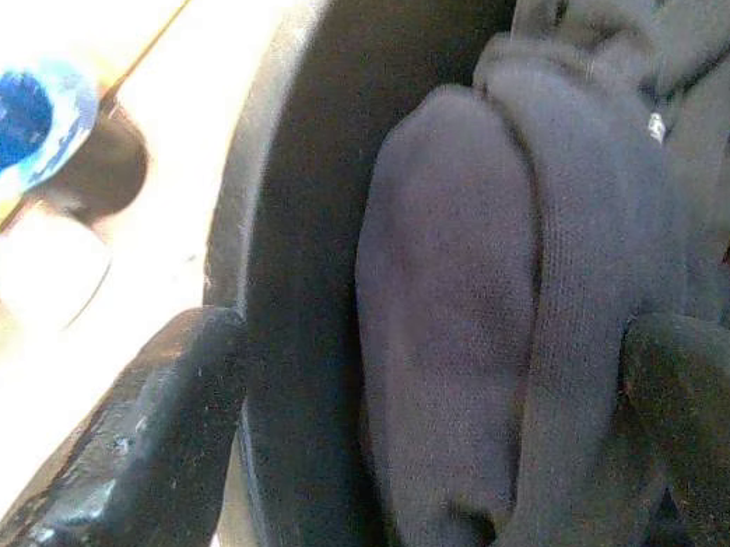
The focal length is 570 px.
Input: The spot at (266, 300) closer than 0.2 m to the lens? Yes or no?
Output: Yes.
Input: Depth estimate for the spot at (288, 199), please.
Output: Approximately 0.132 m.
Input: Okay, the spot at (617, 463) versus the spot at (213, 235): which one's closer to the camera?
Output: The spot at (617, 463) is closer to the camera.
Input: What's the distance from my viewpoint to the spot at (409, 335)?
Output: It's 0.127 m away.
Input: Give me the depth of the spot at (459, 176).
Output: 0.124 m.
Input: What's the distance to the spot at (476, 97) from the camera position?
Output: Close to 0.137 m.
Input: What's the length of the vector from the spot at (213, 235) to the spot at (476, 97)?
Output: That's roughly 0.069 m.
